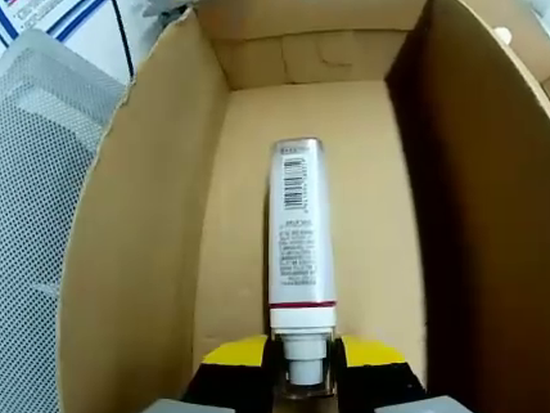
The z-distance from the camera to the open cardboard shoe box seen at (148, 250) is 10.1 cm.
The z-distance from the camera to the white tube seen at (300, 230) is 11.6 cm.
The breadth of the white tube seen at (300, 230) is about 2.7 cm.
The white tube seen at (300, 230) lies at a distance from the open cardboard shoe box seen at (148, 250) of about 6.6 cm.
